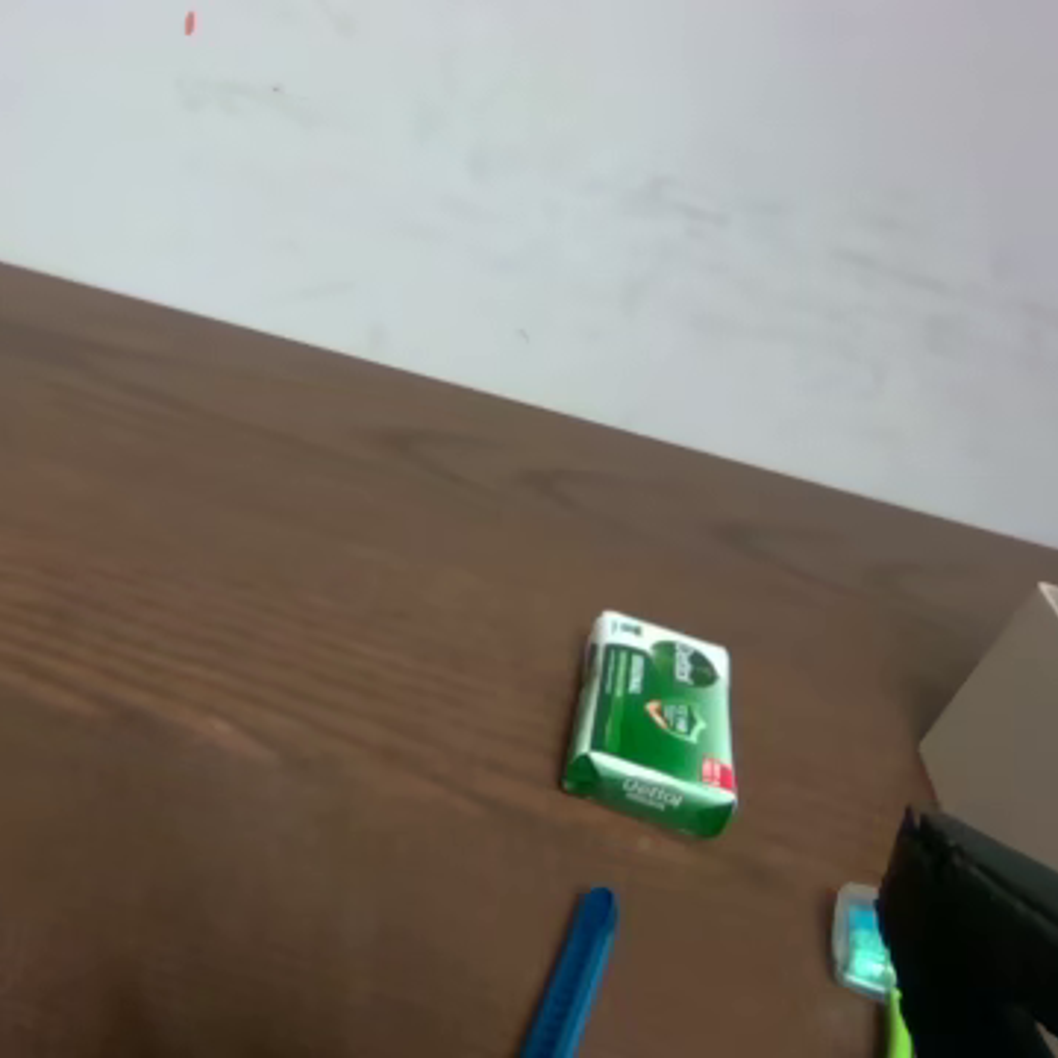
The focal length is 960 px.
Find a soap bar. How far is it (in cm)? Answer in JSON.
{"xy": [648, 753], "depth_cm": 33.1}
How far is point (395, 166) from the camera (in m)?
0.556
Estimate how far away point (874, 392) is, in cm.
59.2
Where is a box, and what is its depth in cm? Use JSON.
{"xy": [1044, 774], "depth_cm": 32.5}
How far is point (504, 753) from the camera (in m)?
0.351
